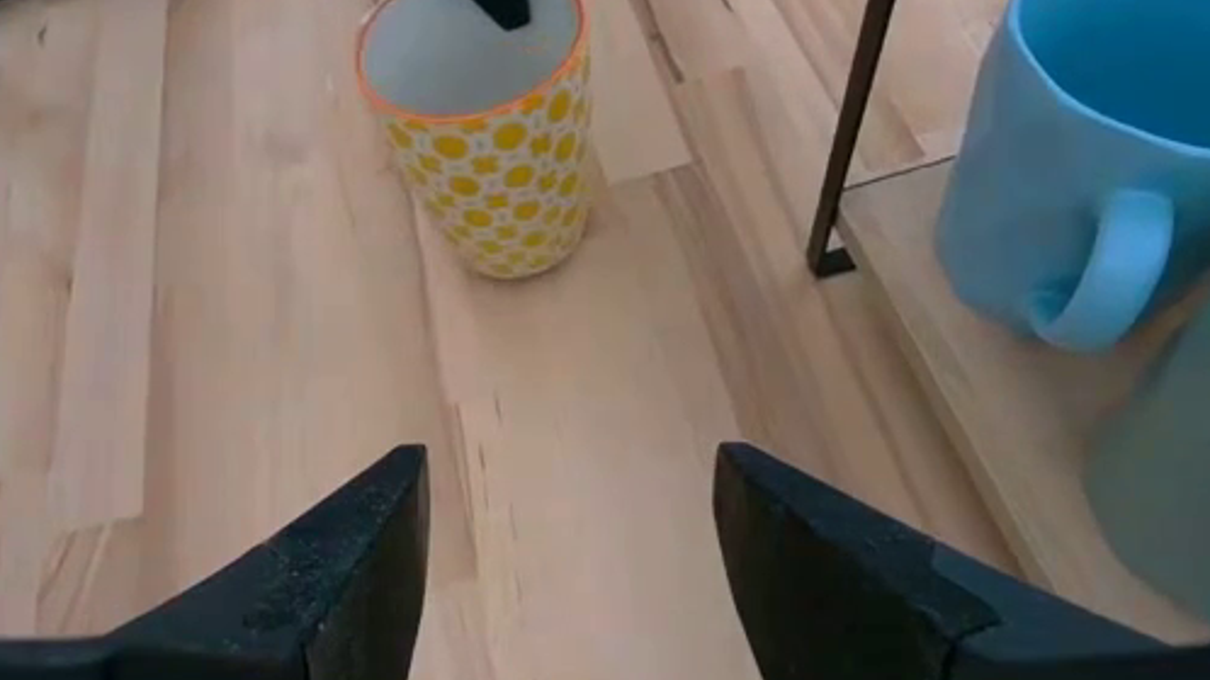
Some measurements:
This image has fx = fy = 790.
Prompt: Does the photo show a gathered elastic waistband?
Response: Nope

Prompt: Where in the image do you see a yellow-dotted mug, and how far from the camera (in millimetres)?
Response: <482, 115>, 265 mm

